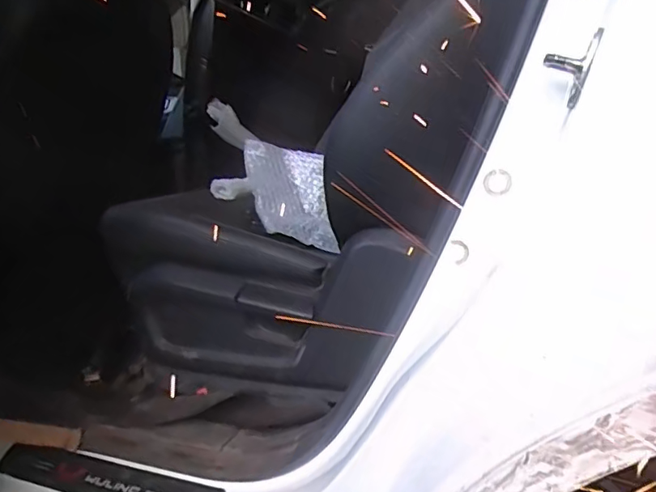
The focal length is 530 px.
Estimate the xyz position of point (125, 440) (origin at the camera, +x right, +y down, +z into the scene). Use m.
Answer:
(-0.318, 0.306, 0.836)

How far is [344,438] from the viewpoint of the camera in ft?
2.08

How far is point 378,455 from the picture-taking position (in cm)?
54.3

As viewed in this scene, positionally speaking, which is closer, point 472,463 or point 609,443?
point 609,443

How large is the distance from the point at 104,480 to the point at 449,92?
73.1 centimetres

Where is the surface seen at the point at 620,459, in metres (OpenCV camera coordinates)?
(0.197, 0.144, 0.359)

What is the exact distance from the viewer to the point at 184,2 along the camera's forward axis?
60.30 inches

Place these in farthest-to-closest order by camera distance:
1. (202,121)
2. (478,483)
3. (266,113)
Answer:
1. (266,113)
2. (202,121)
3. (478,483)

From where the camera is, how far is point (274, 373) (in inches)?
30.85

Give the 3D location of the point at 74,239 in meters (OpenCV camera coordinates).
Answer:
(-0.638, -0.017, 1.338)

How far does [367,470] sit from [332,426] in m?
0.09

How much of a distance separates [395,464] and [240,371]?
34.2 centimetres

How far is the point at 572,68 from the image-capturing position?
42.7 cm

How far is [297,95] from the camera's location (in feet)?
4.29

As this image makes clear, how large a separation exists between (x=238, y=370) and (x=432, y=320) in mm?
367

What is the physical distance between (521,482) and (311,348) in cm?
41.0

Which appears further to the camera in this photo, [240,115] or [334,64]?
[334,64]

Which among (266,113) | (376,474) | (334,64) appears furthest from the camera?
(334,64)

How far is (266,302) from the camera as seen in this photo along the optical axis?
0.80 meters

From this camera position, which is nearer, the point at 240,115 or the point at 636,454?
the point at 636,454

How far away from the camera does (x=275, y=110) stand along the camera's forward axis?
1282 millimetres

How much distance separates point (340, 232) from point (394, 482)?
33.8 centimetres

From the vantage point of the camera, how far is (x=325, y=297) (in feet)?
2.48
